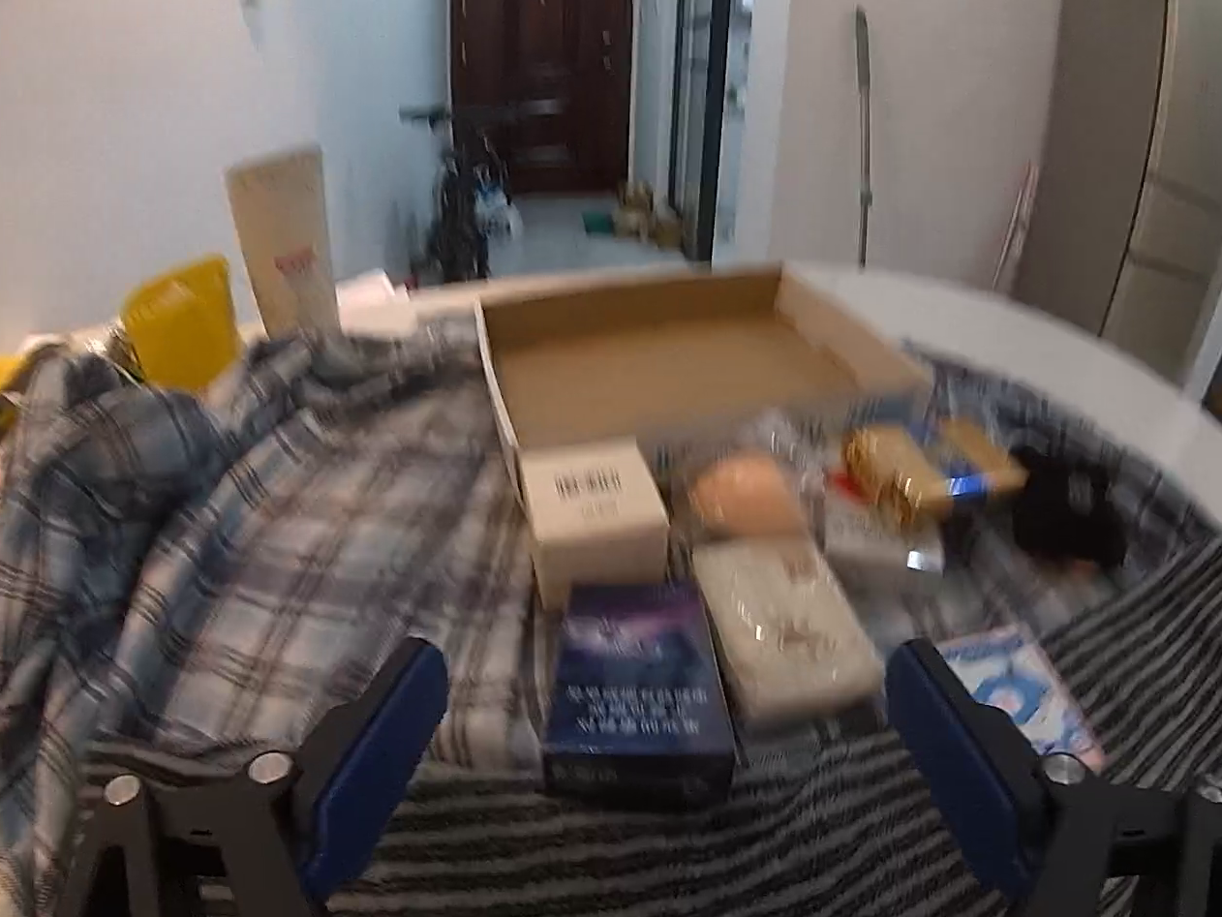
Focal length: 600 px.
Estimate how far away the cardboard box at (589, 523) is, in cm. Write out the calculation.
Real span ~ 5.2 cm
Opposite edges: (531, 534), (665, 510)
Apparent span = sqrt((665 - 531)**2 + (534 - 510)**2) = 136 px
Depth = focal length * real span / apparent span = 600 * 5.2 / 136 = 22.9 cm
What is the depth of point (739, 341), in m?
0.424
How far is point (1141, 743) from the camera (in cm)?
15.9
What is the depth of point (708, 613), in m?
0.221
